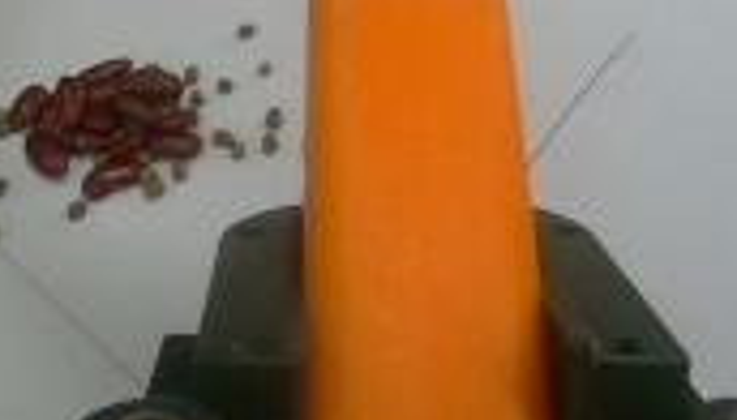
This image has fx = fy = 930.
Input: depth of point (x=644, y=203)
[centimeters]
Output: That's 25.4 cm.
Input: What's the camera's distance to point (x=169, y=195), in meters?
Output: It's 0.241 m away.
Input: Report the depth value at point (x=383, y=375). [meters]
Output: Its depth is about 0.083 m.
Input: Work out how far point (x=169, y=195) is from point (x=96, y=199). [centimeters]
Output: I get 1.9 cm.
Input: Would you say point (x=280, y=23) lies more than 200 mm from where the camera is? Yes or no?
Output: Yes.
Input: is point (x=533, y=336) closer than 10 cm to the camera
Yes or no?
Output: Yes.
